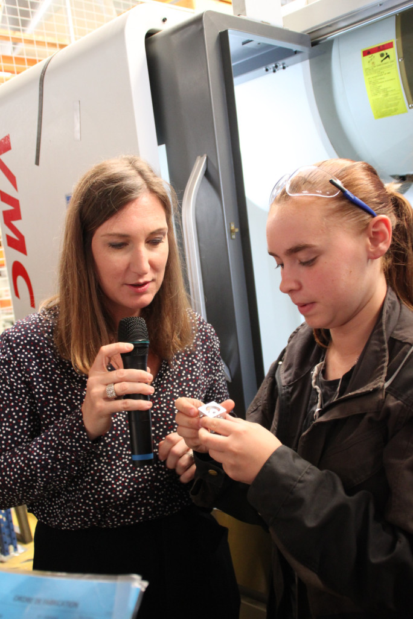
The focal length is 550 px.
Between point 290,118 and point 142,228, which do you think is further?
point 290,118

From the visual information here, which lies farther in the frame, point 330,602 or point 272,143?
point 272,143

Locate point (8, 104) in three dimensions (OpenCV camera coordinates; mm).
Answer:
(-747, -774, 2061)

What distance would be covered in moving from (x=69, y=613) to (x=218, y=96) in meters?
1.36

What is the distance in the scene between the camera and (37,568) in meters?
1.20

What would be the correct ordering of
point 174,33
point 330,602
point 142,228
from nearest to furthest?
point 330,602
point 142,228
point 174,33

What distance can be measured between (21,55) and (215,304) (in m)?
1.56

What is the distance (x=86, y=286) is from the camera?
124 cm

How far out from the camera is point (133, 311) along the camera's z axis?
4.41ft

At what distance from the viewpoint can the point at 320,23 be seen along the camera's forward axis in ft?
5.67

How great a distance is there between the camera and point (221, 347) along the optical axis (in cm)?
170

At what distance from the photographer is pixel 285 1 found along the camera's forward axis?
2.33 meters

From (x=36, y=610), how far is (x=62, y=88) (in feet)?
5.44

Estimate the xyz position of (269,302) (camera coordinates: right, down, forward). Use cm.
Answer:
(23, -2, 195)

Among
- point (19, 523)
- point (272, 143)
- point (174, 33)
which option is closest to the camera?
point (174, 33)

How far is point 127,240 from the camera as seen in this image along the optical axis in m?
1.20

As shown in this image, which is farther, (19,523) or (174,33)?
(19,523)

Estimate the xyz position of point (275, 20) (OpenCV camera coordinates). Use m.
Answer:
(0.22, -0.93, 1.76)

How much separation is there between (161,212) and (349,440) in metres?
0.66

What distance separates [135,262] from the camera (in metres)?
1.19

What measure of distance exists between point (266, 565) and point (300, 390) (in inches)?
18.8

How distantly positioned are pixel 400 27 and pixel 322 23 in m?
0.24

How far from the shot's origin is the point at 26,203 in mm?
2059
